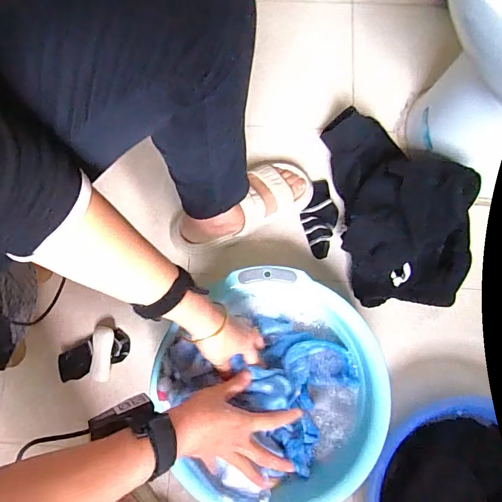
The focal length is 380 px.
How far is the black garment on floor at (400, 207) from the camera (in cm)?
61.9
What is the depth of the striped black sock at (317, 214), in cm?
67.5
